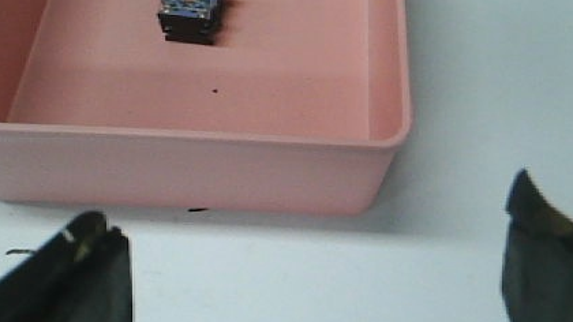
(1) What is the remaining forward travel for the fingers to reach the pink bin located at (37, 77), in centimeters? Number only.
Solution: 29.4
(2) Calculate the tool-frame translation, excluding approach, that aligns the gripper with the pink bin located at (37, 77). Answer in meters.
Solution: left 0.168, down 0.080
